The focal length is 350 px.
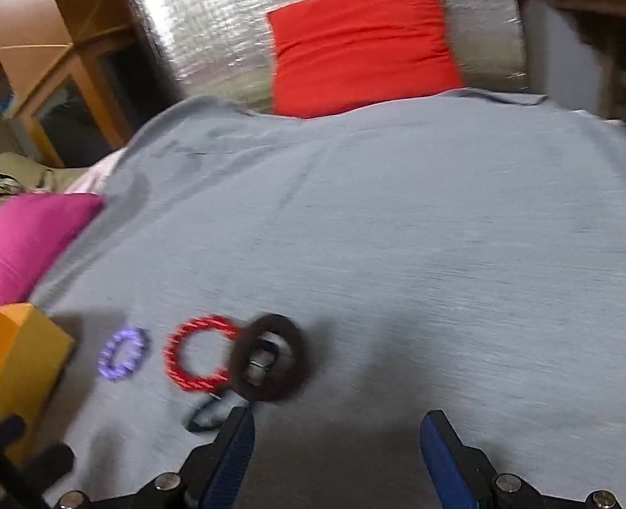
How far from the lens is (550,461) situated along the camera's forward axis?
101 millimetres

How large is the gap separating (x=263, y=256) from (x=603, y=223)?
269 mm

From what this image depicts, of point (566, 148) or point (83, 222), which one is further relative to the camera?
point (83, 222)

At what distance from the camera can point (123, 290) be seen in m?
0.330

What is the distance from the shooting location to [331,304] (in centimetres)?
21.0

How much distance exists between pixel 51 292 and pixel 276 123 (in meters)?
0.481

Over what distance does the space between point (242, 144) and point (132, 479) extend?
49.0cm

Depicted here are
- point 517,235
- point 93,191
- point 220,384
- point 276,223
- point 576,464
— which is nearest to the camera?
point 576,464

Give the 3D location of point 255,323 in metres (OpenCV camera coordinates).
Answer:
(-0.030, 0.036, 0.179)

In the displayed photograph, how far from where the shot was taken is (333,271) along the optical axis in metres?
0.232

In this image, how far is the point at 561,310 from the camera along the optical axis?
156 millimetres

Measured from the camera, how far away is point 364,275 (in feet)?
0.724

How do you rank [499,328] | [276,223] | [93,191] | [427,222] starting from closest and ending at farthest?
[499,328], [427,222], [276,223], [93,191]

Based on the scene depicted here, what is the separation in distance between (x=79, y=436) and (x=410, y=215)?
1.026 ft

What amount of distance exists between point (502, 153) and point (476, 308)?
21.1 cm

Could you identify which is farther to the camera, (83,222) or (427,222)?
(83,222)

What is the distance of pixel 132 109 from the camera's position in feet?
2.925

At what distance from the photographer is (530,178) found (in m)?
0.255

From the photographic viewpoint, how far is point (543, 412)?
0.391 ft

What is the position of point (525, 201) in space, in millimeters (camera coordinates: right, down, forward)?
(164, -49, 234)

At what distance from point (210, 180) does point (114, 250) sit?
169 mm

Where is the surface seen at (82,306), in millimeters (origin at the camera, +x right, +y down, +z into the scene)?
(-280, 47, 348)

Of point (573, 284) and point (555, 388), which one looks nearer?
point (555, 388)
